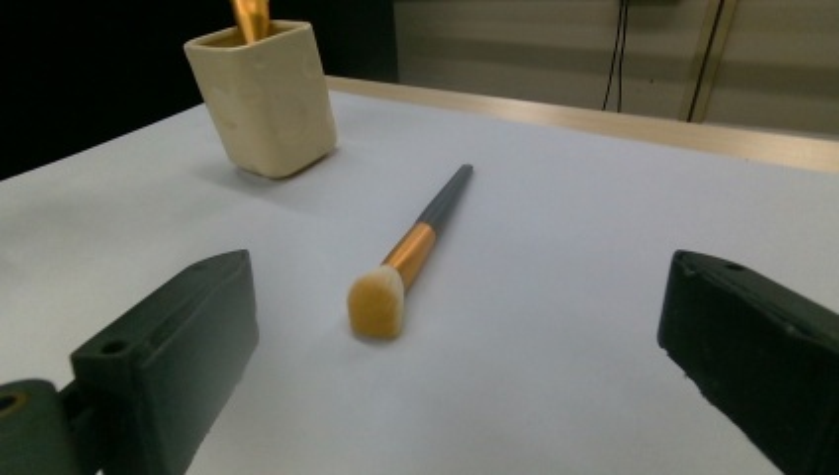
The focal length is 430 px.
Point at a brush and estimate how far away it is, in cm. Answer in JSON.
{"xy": [380, 287], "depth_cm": 20.8}
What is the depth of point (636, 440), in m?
0.161
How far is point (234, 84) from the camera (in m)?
0.310
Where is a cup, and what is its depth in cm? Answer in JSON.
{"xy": [260, 80], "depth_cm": 31.1}
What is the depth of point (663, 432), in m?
0.162
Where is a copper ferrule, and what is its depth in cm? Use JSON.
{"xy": [406, 258], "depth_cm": 23.7}
